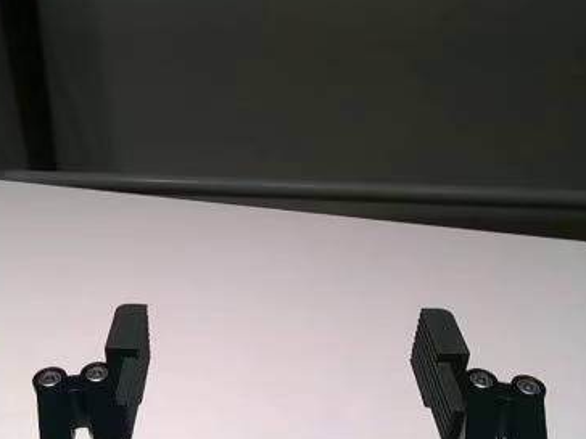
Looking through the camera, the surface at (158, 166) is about 96.7 cm away.
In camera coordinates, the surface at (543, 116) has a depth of 90.9 cm.
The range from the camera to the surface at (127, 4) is 85.3 cm.
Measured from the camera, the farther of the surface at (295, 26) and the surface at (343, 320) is the surface at (295, 26).
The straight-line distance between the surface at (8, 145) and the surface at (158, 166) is 22.5 cm.
